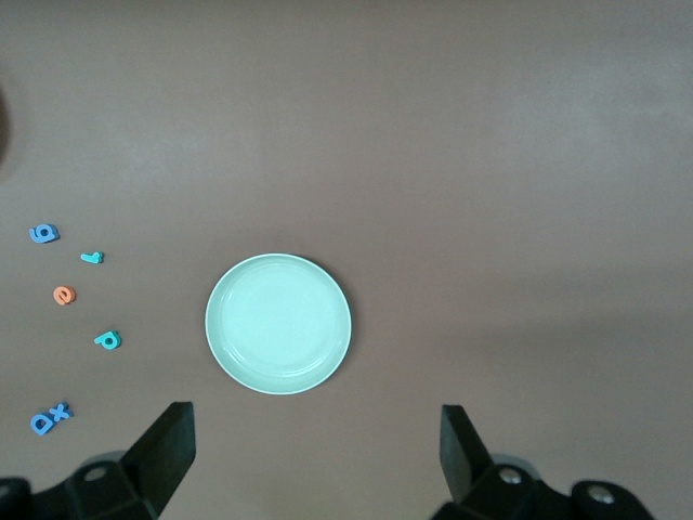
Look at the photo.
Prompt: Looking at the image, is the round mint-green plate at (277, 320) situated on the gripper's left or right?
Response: Left, as far as I can tell.

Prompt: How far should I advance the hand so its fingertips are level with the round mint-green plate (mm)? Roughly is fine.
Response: Around 417 mm to go.

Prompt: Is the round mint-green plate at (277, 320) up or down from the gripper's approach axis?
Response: It's down.

